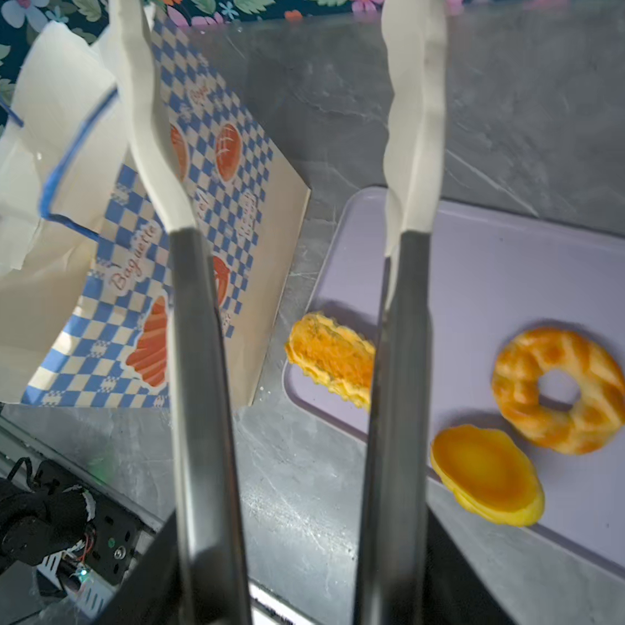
Left or right: which direction should I push the tart to close its gap with the photo's centre line? Answer: Left
When packing items in order from the camera's right side to its left side, would the gripper be packed after the tart? Answer: Yes
Moving sideways at a steady speed, the lilac tray at 605,272 would exit the picture quickest by heading which way, right or left? Answer: Right
Reading the photo row by row from the top, which of the braided loaf or the tart would you reach first? Answer: The braided loaf
